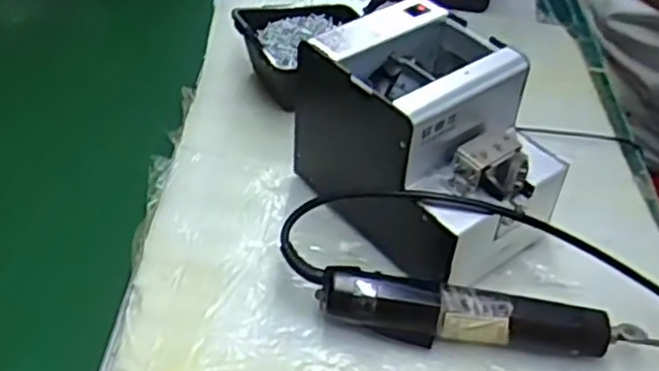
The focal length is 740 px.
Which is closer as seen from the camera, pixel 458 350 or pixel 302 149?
pixel 458 350

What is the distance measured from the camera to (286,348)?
524mm

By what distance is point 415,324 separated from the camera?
1.707 feet

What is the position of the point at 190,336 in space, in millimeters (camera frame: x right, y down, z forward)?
(-99, 107, 531)

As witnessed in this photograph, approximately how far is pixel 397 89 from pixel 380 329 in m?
0.18

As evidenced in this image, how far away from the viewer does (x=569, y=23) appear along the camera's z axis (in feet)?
2.93

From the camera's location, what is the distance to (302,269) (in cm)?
53.6

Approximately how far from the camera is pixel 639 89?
1.02 metres

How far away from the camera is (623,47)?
3.353 ft

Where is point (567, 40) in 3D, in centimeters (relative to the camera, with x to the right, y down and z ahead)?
(27.5, -16.8, 86.3)

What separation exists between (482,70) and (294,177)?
0.20 m

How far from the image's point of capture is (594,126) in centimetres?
72.1

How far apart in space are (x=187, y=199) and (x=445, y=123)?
232mm

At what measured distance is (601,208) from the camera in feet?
2.27

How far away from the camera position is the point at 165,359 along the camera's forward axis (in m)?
0.51

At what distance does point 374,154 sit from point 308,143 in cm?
9.0

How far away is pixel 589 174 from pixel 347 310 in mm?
306

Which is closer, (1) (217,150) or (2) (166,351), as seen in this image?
(2) (166,351)

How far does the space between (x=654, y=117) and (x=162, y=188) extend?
71.7 centimetres

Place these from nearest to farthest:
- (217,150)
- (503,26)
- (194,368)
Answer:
1. (194,368)
2. (217,150)
3. (503,26)

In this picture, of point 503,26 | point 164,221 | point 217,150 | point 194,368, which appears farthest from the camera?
point 503,26

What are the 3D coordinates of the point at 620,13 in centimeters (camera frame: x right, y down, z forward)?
(39.9, -23.6, 102.1)

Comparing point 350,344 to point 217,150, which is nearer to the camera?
point 350,344
